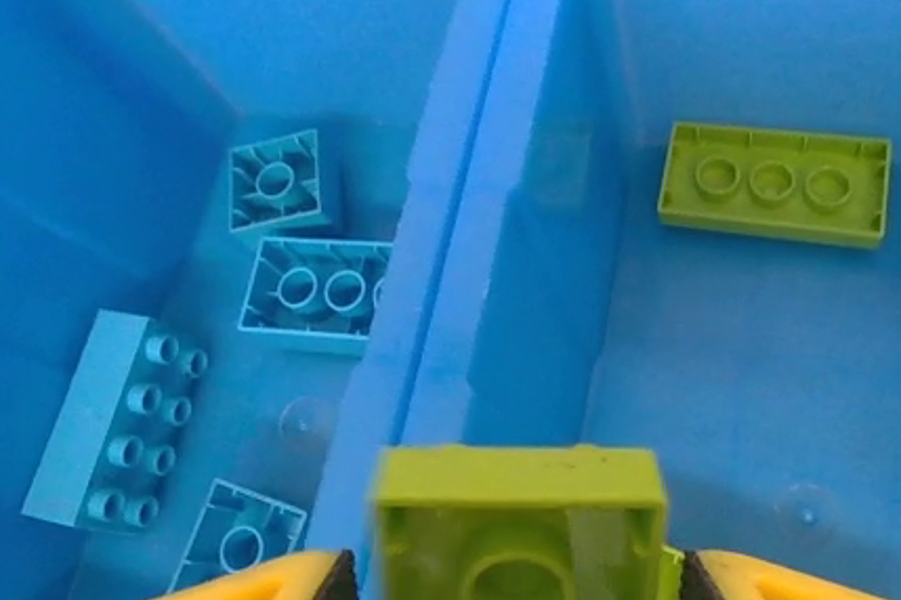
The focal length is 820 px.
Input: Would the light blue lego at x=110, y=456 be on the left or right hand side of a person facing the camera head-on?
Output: Right
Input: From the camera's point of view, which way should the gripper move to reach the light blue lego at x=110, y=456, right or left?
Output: Left
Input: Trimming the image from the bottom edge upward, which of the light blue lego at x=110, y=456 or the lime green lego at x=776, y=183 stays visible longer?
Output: The lime green lego
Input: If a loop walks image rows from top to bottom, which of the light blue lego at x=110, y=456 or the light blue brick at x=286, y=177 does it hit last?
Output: The light blue lego
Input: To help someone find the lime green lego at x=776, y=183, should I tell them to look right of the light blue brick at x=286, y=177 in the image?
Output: Yes
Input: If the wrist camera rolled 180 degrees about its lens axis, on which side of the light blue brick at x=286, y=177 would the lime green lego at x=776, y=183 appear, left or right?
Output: Left
